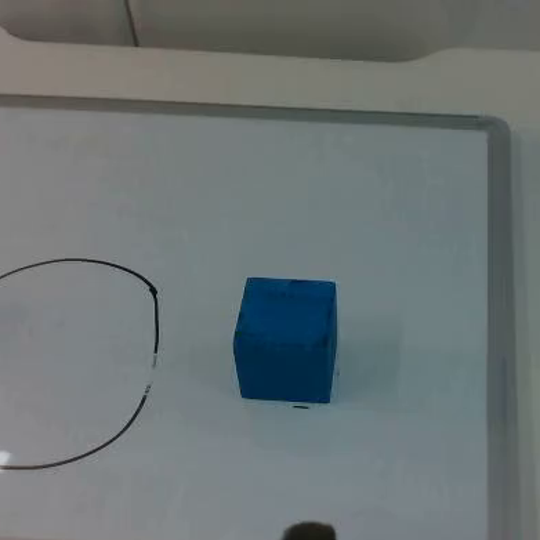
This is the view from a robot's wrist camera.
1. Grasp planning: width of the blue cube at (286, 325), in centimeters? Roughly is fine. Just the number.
5
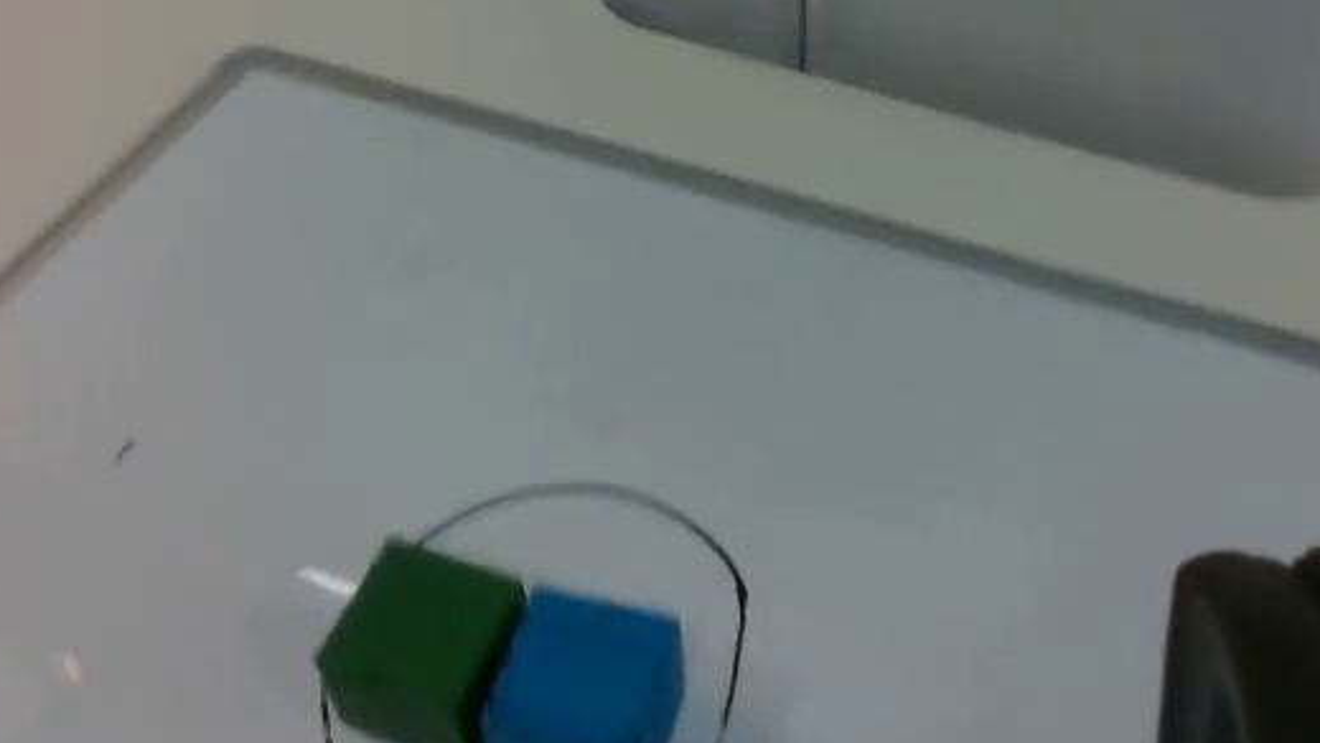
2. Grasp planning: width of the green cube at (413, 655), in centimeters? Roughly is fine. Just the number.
5
